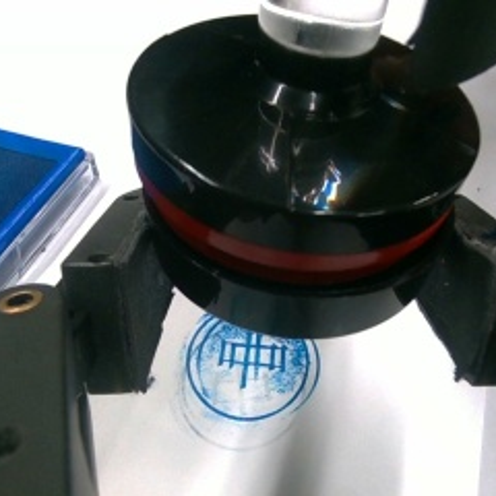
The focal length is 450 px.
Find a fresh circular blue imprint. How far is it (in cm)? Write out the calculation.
Position in the image: (251, 368)
Opposite edges: (186, 358), (311, 390)
Apparent span = √((311 − 186)² + (390 − 358)²) = 129 px
Real span ≈ 4.1 cm
Distance from the camera = focal length × real span / apparent span = 450 × 4.1 / 129 = 14.3 cm
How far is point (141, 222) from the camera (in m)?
0.081
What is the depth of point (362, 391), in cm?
13.9
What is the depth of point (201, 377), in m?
0.140
